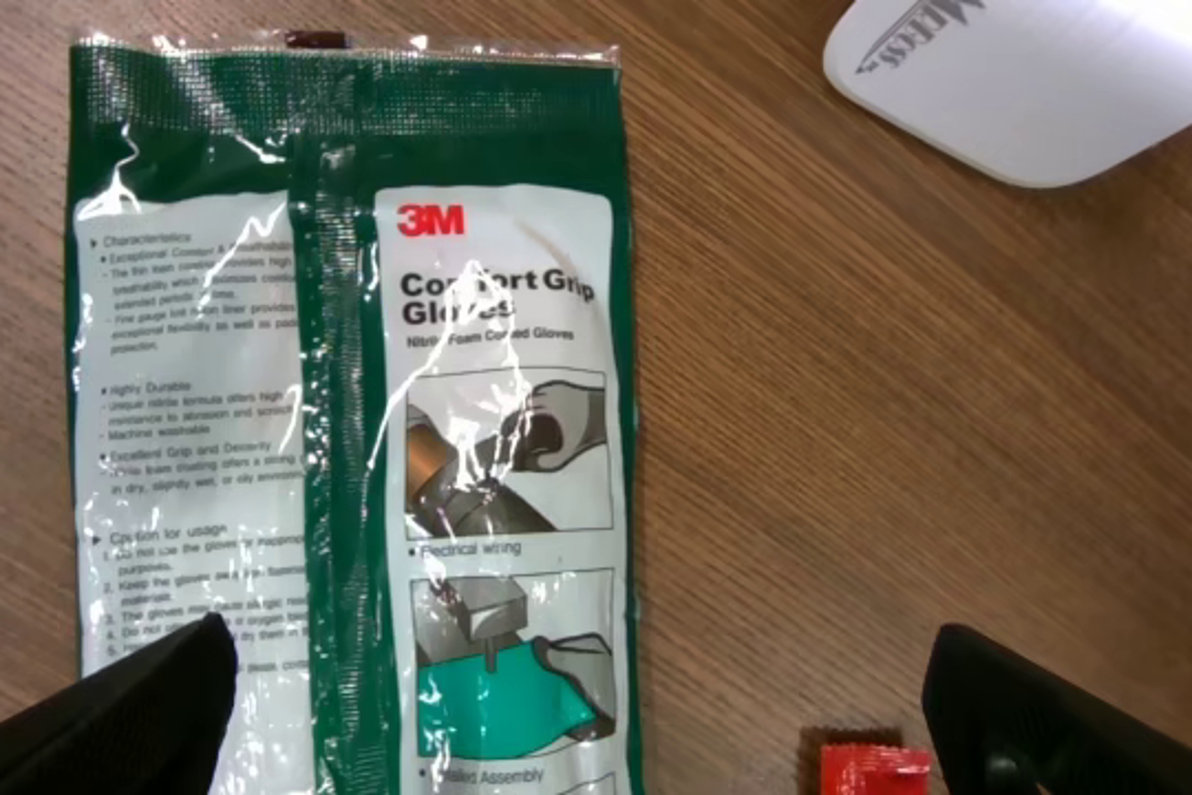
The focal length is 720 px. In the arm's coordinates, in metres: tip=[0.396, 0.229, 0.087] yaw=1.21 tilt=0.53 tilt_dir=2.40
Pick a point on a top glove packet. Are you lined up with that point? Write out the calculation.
Top glove packet: pixel (358, 442)
Spot straight below the gripper: (512, 562)
Error right in the image ~ -0.036 m
Error up in the image ~ 0.028 m
Image right, in the arm's axes = (cos(yaw), sin(yaw)) = (cos(1.21), sin(1.21)) = (0.353, 0.936)
Image up, in the arm's axes = (-sin(yaw), cos(yaw)) = (-0.936, 0.353)
Move = error right * image right + error up * image up = -0.036 * (0.353, 0.936) + 0.028 * (-0.936, 0.353) = (-0.039, -0.024) m
Target = tip + move = (0.396, 0.229) + (-0.039, -0.024) = (0.357, 0.205) m
Distance to move = sqrt((-0.039)**2 + (-0.024)**2) = 0.046 m
Lined up (within 0.02 m)? 0.046 >= 0.02, so no
